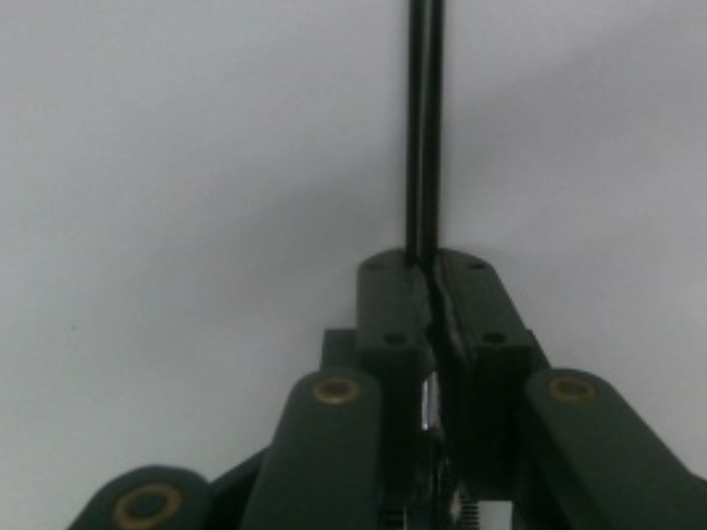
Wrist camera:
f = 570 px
hey which is further back, the spot at (415, 365) or the spot at (43, 402)
1. the spot at (415, 365)
2. the spot at (43, 402)
2. the spot at (43, 402)
camera to the stick at pixel (423, 106) distance pls
1. 9.8 cm
2. 1.4 cm
3. 2.7 cm
4. 5.1 cm
1. 9.8 cm
How much is the distance from the spot at (43, 402) to the stick at pixel (423, 106)?
1. 9.0 cm
2. 6.3 cm
3. 4.4 cm
4. 3.1 cm
1. 9.0 cm
Quick one: depth of the spot at (671, 80)?
1. 13.9 cm
2. 9.7 cm
2. 9.7 cm
What's the depth to the spot at (689, 441)?
1. 7.4 cm
2. 11.3 cm
2. 11.3 cm
The spot at (650, 112) — depth?
1. 5.1 cm
2. 9.9 cm
2. 9.9 cm
